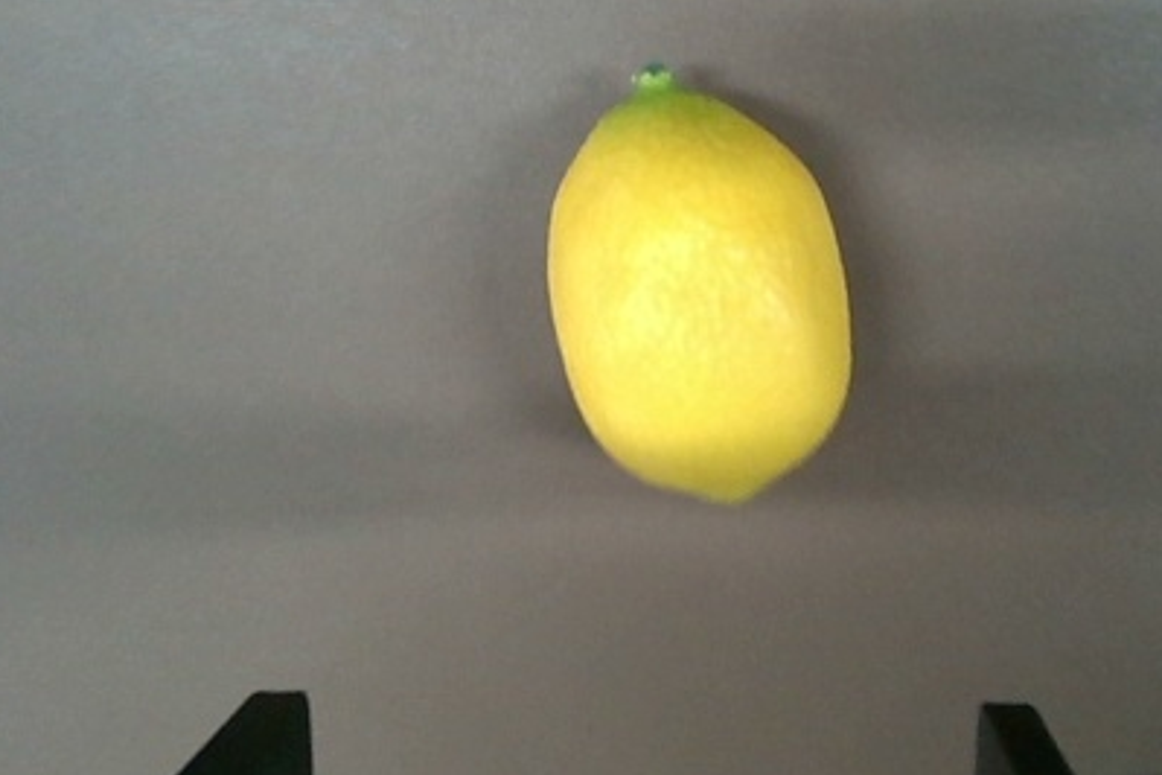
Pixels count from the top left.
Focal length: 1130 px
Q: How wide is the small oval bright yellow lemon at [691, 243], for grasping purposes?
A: 5.9 centimeters
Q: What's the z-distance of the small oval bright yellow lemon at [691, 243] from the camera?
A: 21.4 centimeters
